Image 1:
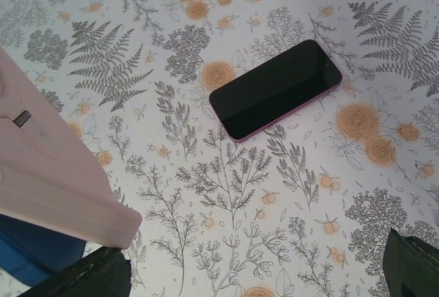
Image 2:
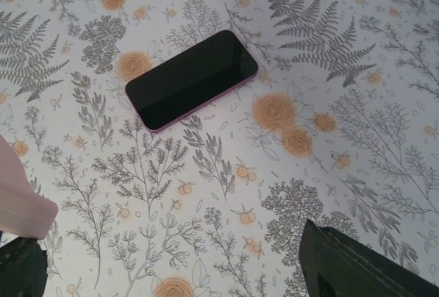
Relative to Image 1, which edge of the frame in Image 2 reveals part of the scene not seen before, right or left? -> right
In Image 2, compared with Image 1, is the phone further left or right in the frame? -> left
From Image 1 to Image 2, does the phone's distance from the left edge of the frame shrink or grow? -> shrink
